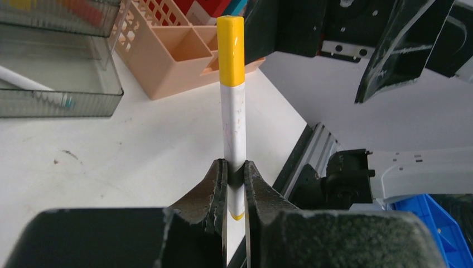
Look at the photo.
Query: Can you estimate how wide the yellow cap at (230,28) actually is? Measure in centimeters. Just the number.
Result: 1.2
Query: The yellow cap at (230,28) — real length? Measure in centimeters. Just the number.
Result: 3.1
